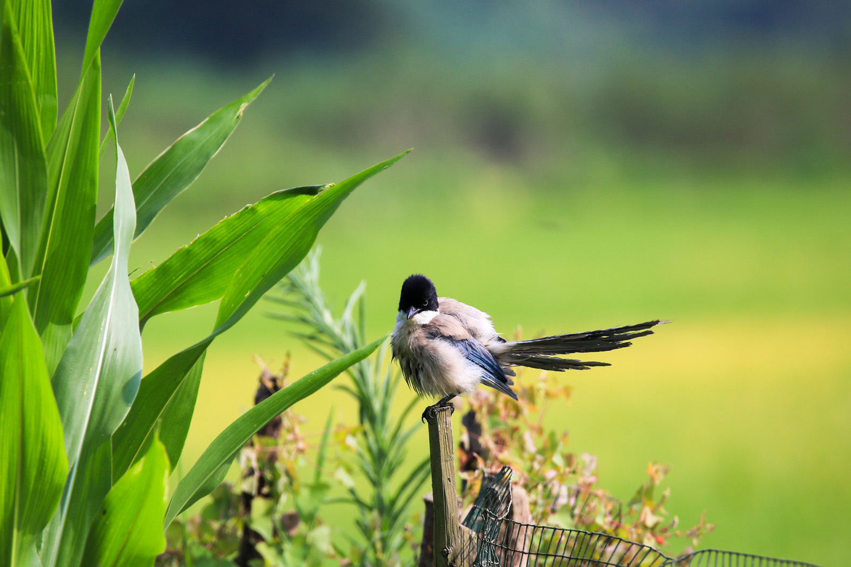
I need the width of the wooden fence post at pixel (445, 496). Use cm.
I'd estimate 2.1 cm.

